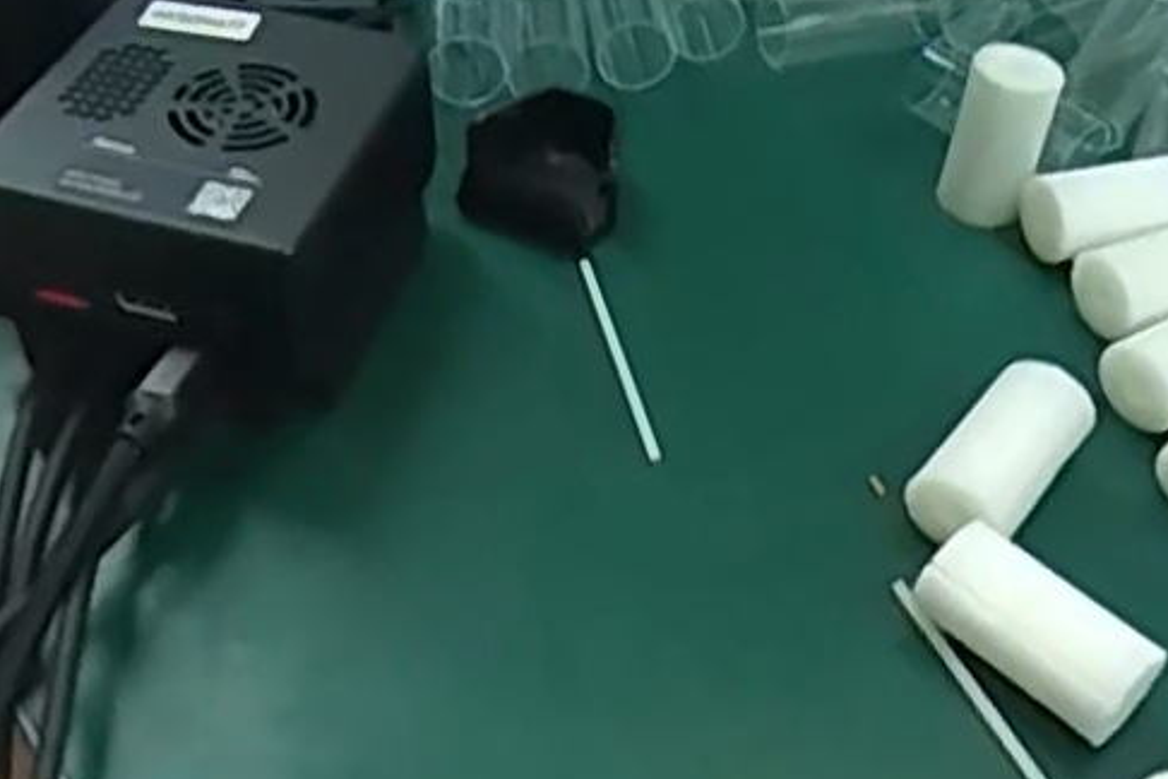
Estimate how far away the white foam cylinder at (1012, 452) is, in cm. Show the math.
Endpoints: (1074, 377), (931, 543)
Actual span ≈ 4.3 cm
Span in pixels = √((1074 - 931)² + (543 - 377)²) = 219 px
Focal length ≈ 1520 px
Distance = focal length × actual span / span in pixels = 1520 × 4.3 / 219 = 29.8 cm
